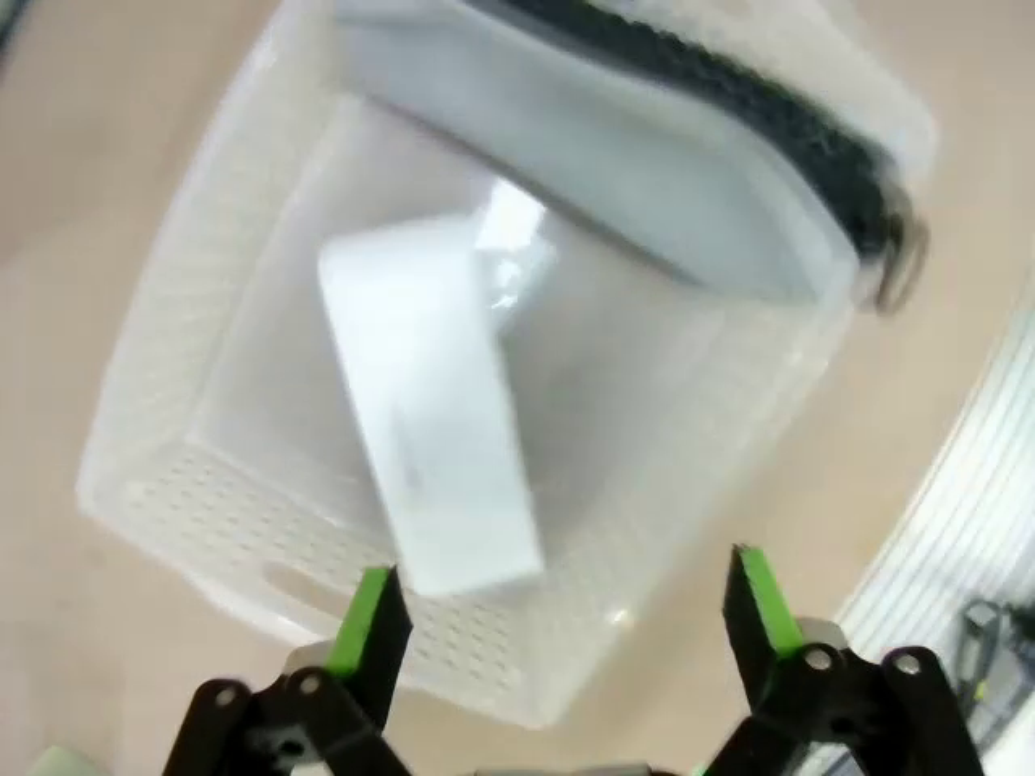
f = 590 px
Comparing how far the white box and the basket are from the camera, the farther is the basket.
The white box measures 51 millimetres across.
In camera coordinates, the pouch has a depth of 172 millimetres.
